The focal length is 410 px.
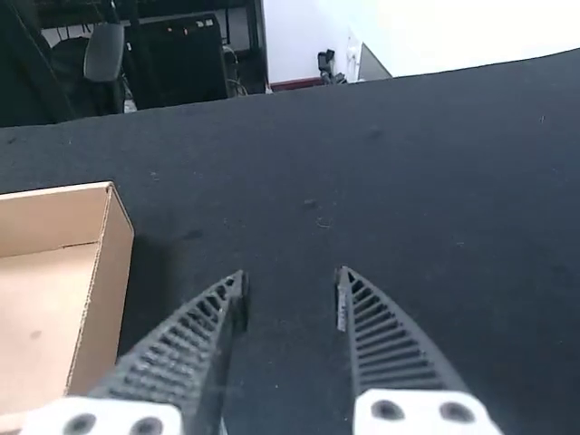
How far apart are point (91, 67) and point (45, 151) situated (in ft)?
1.223

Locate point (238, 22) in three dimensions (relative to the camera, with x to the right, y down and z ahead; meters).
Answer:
(-0.165, -0.695, 1.499)

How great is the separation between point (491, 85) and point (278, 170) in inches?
11.60

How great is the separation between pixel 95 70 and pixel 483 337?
0.760m

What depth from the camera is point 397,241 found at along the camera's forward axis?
0.350 metres

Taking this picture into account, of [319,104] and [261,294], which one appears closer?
[261,294]

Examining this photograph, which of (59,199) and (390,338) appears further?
(59,199)

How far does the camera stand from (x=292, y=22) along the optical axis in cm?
149.5

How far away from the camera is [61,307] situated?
1.027 ft

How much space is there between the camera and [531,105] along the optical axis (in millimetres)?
472

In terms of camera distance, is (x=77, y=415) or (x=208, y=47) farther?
(x=208, y=47)

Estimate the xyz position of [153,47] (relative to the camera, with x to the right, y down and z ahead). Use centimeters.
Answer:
(-41.8, -53.2, 132.4)

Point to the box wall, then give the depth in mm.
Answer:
[100,272], 269 mm

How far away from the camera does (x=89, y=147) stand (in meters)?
0.466

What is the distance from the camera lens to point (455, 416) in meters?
0.076

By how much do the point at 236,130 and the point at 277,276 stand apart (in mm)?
206

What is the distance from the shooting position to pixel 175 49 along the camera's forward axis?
1347mm

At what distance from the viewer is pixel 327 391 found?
0.269 metres
